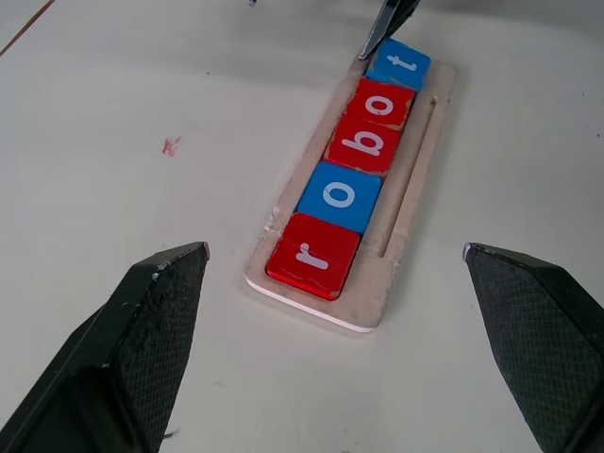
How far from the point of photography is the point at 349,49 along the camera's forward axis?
226 millimetres

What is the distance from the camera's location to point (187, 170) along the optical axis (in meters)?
0.180

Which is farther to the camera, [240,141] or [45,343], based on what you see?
[240,141]

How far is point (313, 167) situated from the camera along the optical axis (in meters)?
0.176

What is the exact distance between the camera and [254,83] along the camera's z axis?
0.210 m

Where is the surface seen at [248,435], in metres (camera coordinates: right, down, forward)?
(-0.018, 0.071, 0.127)

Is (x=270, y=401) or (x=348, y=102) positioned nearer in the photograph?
(x=270, y=401)

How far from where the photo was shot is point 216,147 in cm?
18.7

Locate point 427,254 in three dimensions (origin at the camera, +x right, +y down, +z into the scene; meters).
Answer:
(0.055, 0.011, 0.163)

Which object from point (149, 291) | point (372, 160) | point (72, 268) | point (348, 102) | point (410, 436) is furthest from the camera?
point (348, 102)

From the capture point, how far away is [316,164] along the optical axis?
0.577 feet

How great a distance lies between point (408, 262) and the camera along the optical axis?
0.528ft

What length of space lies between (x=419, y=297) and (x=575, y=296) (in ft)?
0.288

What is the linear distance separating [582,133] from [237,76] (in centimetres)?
19.2

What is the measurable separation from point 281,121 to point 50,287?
0.427 feet

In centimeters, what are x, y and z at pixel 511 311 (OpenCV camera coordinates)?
(4.5, 1.8, 8.0)

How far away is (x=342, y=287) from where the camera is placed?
0.146 m

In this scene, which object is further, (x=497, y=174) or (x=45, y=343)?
(x=497, y=174)

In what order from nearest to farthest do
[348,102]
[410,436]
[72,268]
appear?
[410,436], [72,268], [348,102]

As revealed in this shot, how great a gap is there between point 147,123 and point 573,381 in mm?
199

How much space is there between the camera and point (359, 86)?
198 millimetres

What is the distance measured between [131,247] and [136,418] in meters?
0.109

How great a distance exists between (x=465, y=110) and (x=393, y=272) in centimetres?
11.1
